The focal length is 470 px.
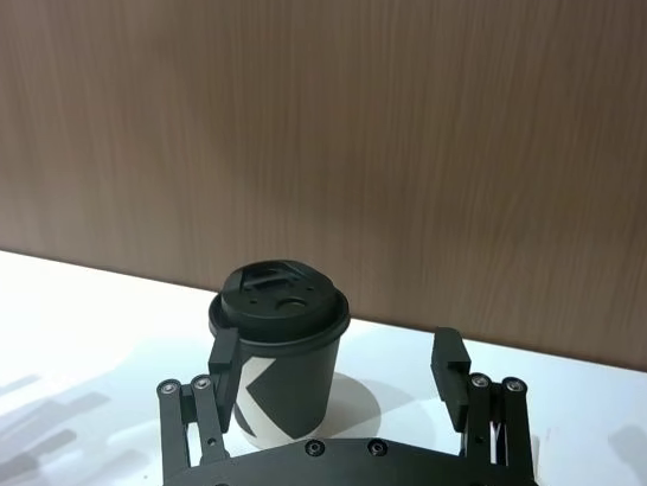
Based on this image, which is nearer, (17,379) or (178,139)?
(17,379)

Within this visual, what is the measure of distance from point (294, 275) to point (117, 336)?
222 mm

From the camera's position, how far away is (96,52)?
1.472 feet

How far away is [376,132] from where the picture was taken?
40.1 centimetres

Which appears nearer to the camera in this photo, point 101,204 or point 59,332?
point 59,332

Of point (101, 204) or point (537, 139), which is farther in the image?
point (101, 204)

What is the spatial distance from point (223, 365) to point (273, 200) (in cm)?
31.0

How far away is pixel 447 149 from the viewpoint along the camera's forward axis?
1.278 feet

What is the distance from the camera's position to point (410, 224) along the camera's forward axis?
1.391 feet

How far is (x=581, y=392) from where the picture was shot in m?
0.381

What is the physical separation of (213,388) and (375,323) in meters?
0.335

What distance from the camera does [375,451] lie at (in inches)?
4.55

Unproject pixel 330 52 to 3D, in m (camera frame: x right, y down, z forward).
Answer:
(0.005, -0.159, 0.386)

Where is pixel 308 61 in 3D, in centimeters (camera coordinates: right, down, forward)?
(-1.3, -15.5, 39.4)

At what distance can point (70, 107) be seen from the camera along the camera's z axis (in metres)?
0.483

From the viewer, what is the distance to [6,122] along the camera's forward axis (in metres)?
0.518

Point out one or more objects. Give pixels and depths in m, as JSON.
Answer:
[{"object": "cup", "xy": [280, 346], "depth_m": 0.264}]

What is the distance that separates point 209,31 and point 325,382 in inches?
12.43
